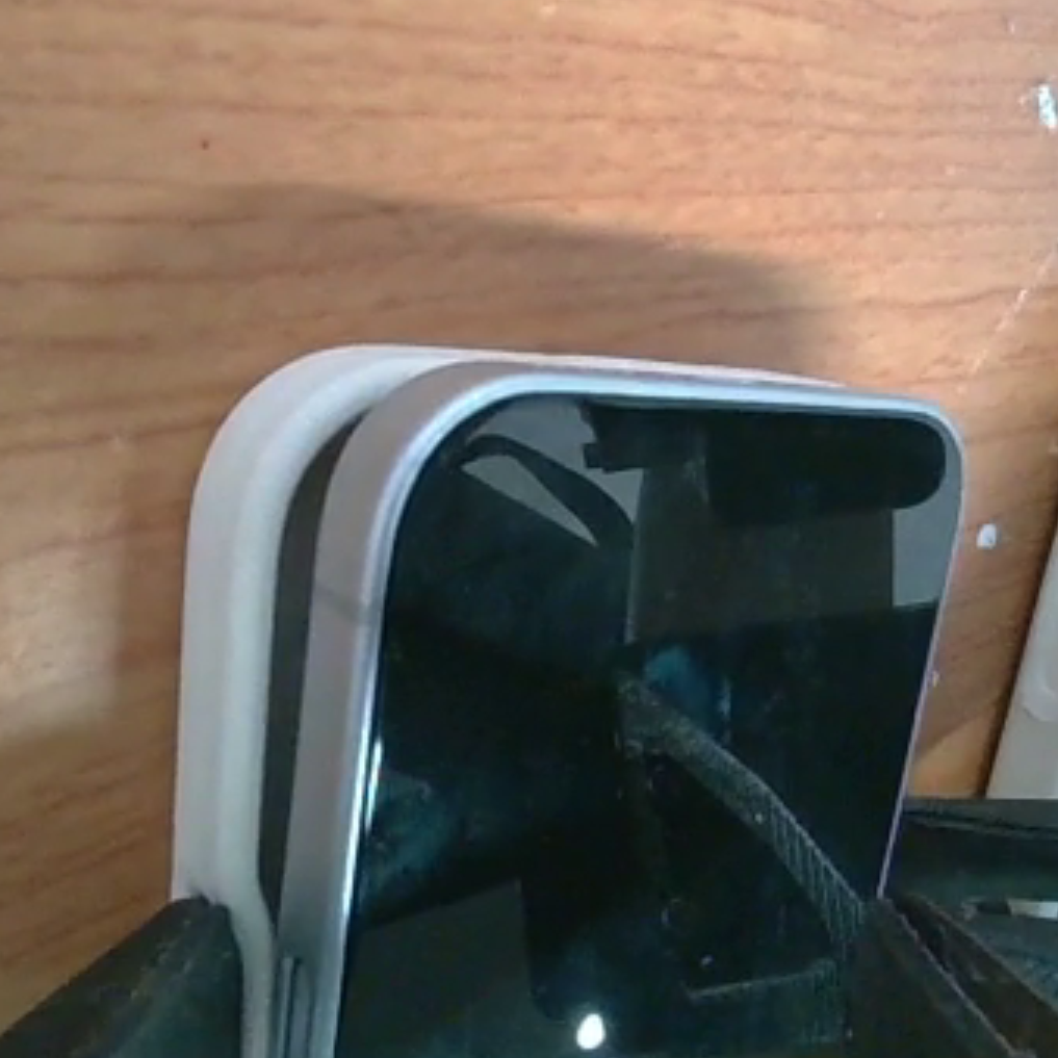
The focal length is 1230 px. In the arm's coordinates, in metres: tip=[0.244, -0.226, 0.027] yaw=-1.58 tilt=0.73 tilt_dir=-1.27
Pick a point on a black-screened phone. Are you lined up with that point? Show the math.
Black-screened phone: at (619, 775)
Spot straight below the gripper: (519, 955)
Error right in the image ≈ 0.011 m
Error up in the image ≈ 0.013 m
Image right, in the arm's axes = (cos(yaw), sin(yaw)) = (cos(-1.58), sin(-1.58)) = (-0.009, -1.000)
Image up, in the arm's axes = (-sin(yaw), cos(yaw)) = (1.000, -0.009)
Move = error right * image right + error up * image up = 0.011 * (-0.009, -1.000) + 0.013 * (1.000, -0.009) = (0.013, -0.011) m
New position = tip + move = (0.244, -0.226) + (0.013, -0.011) = (0.257, -0.237) m
Length of the move = sqrt(0.013^2 + (-0.011)^2) = 0.017 m
Lined up (within 0.02 m)? 0.017 < 0.02, so yes
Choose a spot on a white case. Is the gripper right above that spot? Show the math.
White case: at (235, 681)
Spot straight below the gripper: (519, 955)
Error right in the image ≈ -0.017 m
Error up in the image ≈ 0.025 m
Image right, in the arm's axes = (cos(yaw), sin(yaw)) = (cos(-1.58), sin(-1.58)) = (-0.009, -1.000)
Image up, in the arm's axes = (-sin(yaw), cos(yaw)) = (1.000, -0.009)
Move = error right * image right + error up * image up = -0.017 * (-0.009, -1.000) + 0.025 * (1.000, -0.009) = (0.025, 0.017) m
New position = tip + move = (0.244, -0.226) + (0.025, 0.017) = (0.269, -0.209) m
Length of the move = sqrt(0.025^2 + 0.017^2) = 0.030 m
Lined up (within 0.02 m)? 0.030 >= 0.02, so no
